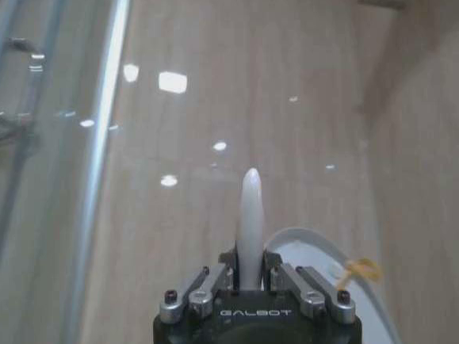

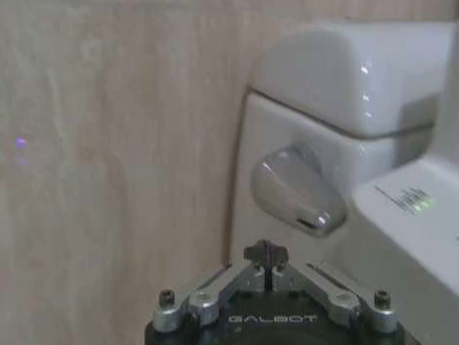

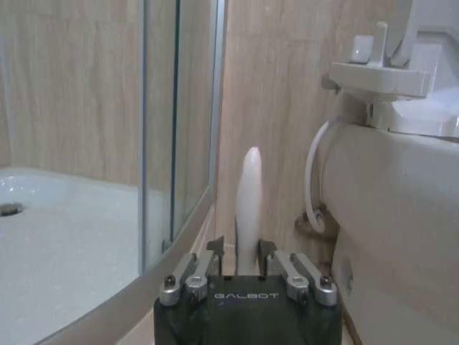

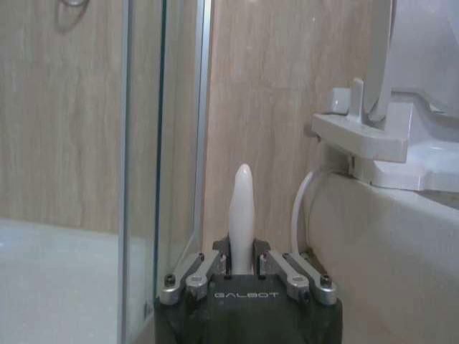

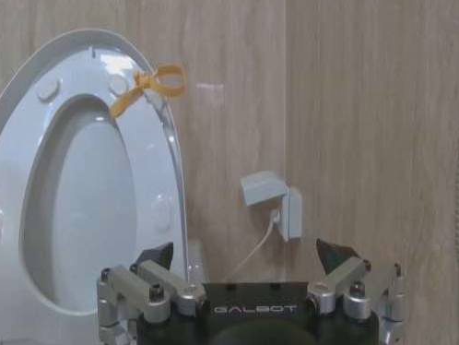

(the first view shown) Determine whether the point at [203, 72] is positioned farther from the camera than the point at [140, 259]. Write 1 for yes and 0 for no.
1

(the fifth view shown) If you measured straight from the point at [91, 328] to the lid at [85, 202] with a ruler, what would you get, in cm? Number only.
17.6

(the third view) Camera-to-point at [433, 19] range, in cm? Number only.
43.2

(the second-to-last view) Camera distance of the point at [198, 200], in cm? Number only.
83.3

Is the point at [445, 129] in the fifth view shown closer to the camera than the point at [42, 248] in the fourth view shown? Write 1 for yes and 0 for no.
1

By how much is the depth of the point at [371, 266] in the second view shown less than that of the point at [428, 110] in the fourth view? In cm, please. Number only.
31.1

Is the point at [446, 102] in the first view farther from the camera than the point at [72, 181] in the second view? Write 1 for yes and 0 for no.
1

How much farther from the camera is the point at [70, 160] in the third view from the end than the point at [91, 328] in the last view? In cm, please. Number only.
40.0

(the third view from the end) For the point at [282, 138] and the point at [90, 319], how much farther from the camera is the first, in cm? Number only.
50.3

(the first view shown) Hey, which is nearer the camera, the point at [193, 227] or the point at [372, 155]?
point at [193, 227]

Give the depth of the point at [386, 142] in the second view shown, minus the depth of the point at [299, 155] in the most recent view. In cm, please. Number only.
-52.9

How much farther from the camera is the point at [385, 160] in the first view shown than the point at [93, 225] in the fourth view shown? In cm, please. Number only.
14.9

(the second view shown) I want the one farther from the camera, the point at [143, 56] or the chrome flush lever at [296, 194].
point at [143, 56]

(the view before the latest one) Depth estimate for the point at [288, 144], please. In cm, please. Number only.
81.5

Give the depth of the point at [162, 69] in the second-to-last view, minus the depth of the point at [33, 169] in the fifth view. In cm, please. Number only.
-8.9

